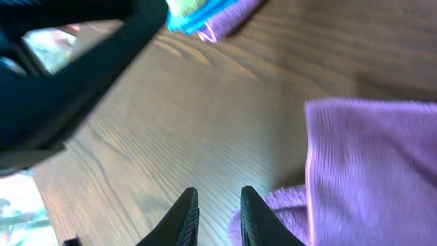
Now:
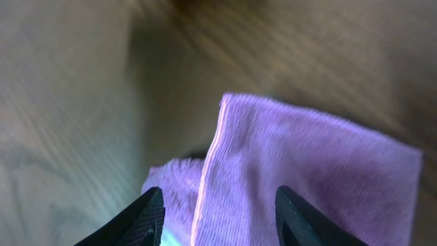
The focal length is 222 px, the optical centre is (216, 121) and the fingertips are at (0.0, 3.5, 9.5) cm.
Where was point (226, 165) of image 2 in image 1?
[330, 177]
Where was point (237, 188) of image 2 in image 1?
[351, 202]
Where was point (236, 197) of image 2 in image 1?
[354, 213]
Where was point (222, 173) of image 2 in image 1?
[329, 186]
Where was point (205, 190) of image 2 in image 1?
[315, 203]
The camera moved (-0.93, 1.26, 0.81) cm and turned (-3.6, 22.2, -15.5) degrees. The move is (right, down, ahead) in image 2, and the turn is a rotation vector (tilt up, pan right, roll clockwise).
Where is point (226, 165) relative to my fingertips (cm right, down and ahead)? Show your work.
Same point in image 1: (330, 177)
Lens distortion: too large to triangulate
Depth ≈ 17.6 cm
Right of the camera = (x - centre x) * depth / focal length = (226 - 216) * 17.6 / 222 = 0.8 cm
Down from the camera = (y - centre y) * depth / focal length = (165 - 121) * 17.6 / 222 = 3.5 cm
Offset = (right, down, depth) - fingertips = (0.8, 3.5, 17.6) - (0.0, 3.5, 9.5) = (0.8, 0.0, 8.1) cm
Is that point where the fingertips would close? no
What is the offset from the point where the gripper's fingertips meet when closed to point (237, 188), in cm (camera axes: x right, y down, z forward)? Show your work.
Same point in image 1: (351, 202)
Lens distortion: small
Without the rotation = (351, 202) rotated by (3.6, -22.2, 15.5) degrees = (231, 196)
Parallax in y = 196 - 188 = 8 px, too small to triangulate
Depth ≈ 17.4 cm
Right of the camera = (x - centre x) * depth / focal length = (237 - 216) * 17.4 / 222 = 1.6 cm
Down from the camera = (y - centre y) * depth / focal length = (188 - 121) * 17.4 / 222 = 5.3 cm
Offset = (right, down, depth) - fingertips = (1.6, 5.3, 17.4) - (0.0, 3.5, 9.5) = (1.6, 1.8, 7.9) cm
Is that point where the fingertips would close? no
